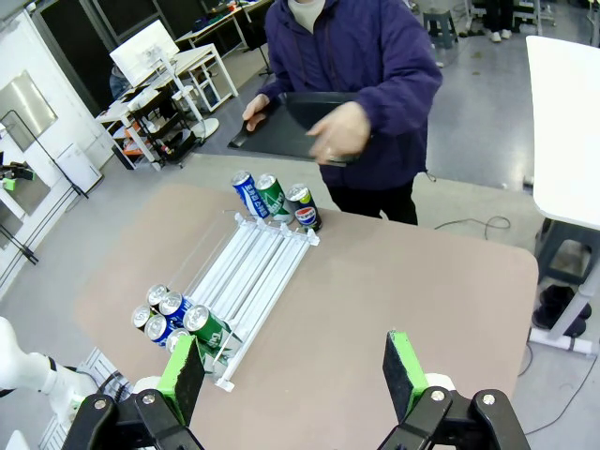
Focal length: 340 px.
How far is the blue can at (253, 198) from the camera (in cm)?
86.6
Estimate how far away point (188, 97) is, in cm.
300.4
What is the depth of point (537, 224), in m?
1.528
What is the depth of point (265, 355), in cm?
62.7
